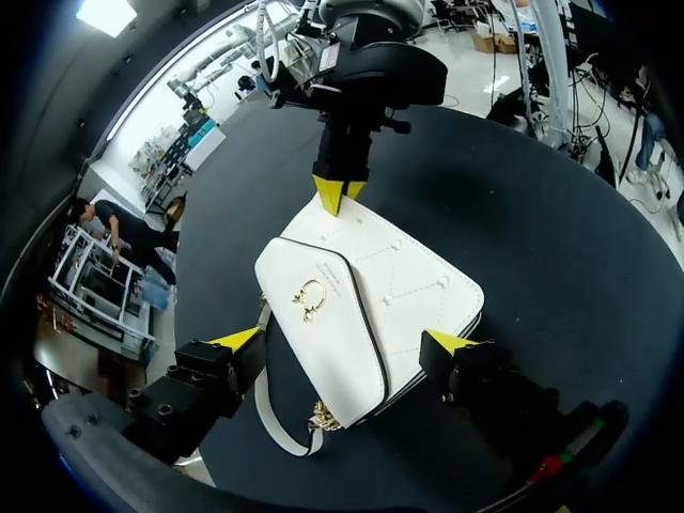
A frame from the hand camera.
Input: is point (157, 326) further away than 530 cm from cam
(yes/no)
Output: No.
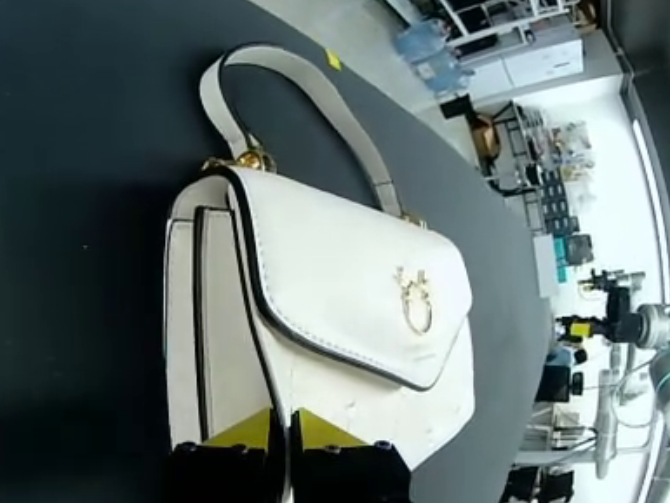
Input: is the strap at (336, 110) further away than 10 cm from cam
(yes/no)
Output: Yes.
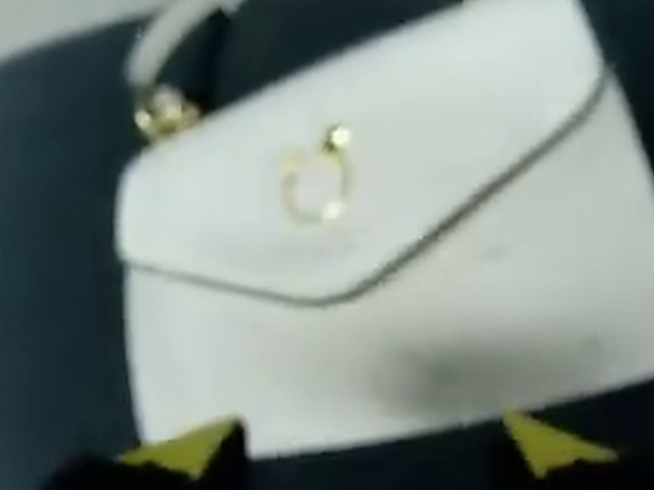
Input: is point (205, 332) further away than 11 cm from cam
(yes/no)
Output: Yes.
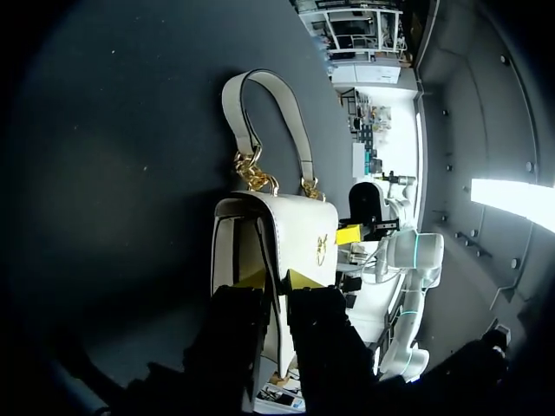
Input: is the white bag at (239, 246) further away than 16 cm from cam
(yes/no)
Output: No.
